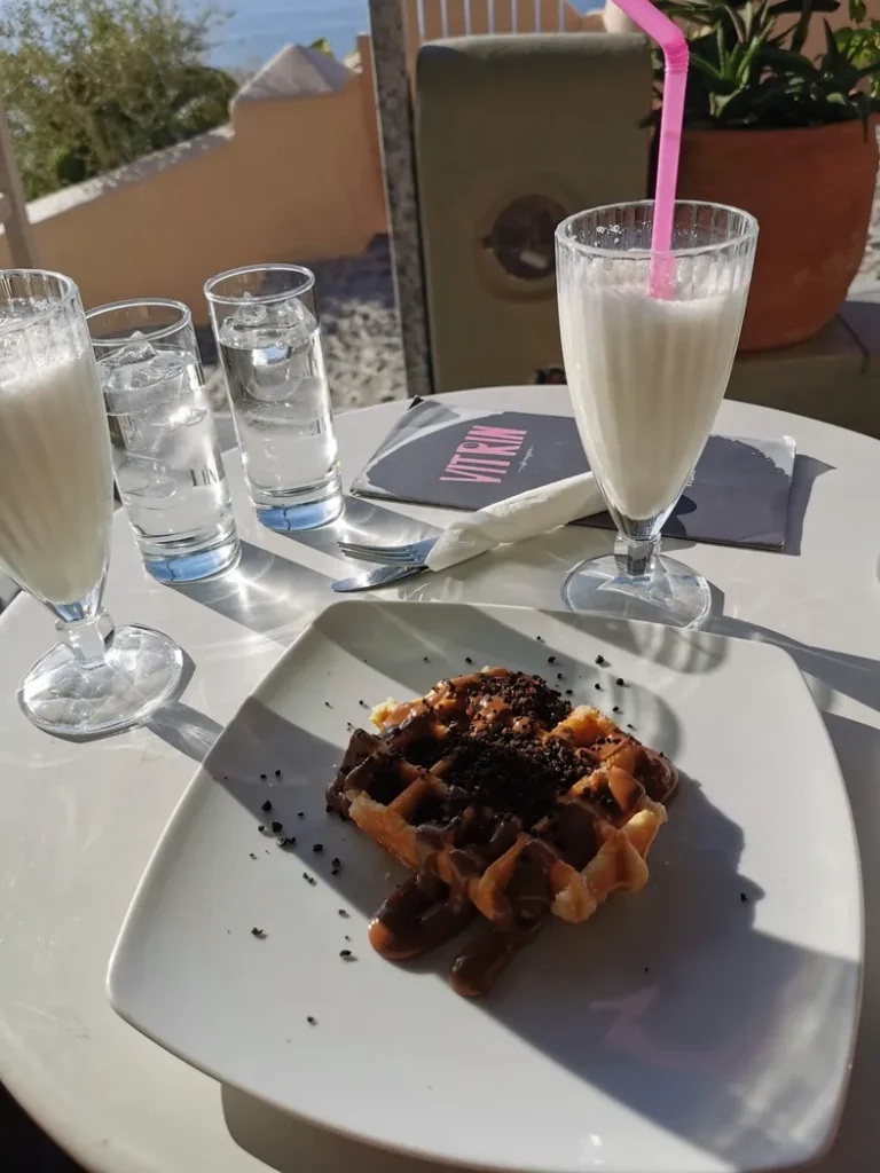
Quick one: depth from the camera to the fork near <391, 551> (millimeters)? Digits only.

760

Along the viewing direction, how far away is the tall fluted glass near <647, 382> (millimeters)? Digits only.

675

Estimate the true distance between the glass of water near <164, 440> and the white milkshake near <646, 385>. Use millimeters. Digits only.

237

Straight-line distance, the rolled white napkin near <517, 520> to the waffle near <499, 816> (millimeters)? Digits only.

225

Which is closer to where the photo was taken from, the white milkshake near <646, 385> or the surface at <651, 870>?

surface at <651, 870>

